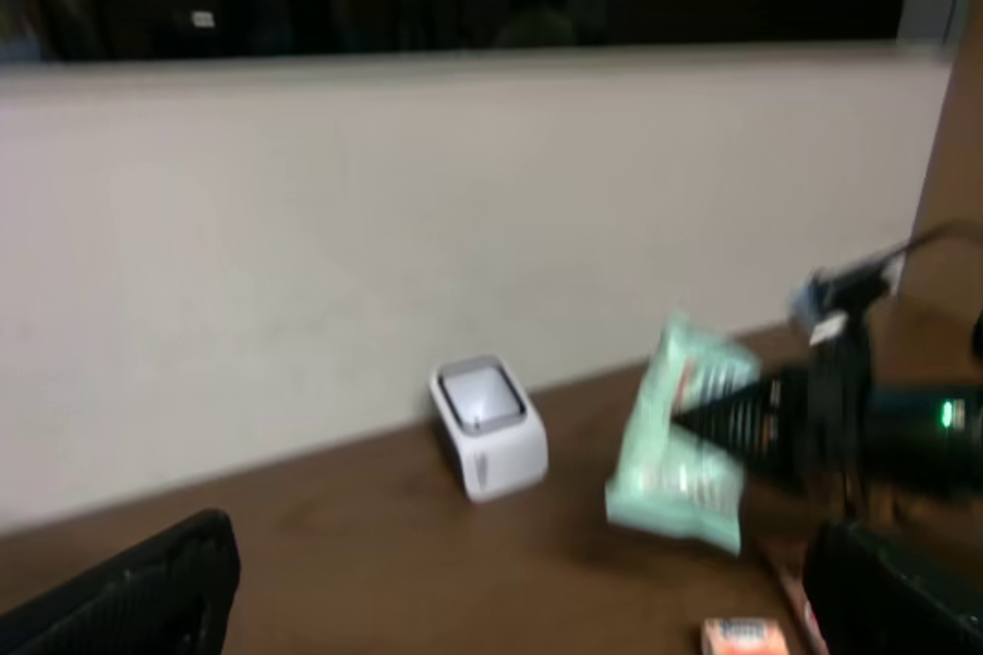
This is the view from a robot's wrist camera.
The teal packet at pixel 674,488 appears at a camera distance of 34.9 cm.
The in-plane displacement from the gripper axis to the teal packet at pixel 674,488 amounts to 9.2 cm right and 16.2 cm down.
